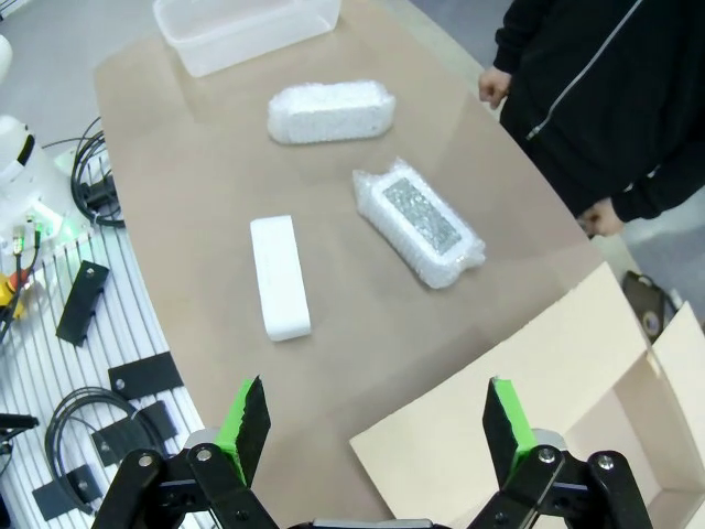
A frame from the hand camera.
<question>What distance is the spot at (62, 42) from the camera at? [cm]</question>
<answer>roughly 189.3 cm</answer>
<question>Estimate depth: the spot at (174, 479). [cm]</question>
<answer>roughly 8.5 cm</answer>
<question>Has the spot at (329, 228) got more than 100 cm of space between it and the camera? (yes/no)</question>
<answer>no</answer>
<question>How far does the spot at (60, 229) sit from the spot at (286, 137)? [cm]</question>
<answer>roughly 50.2 cm</answer>
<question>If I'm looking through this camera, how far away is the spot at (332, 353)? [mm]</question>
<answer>roughly 465 mm</answer>
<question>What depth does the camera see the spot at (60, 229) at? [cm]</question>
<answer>roughly 63.3 cm</answer>
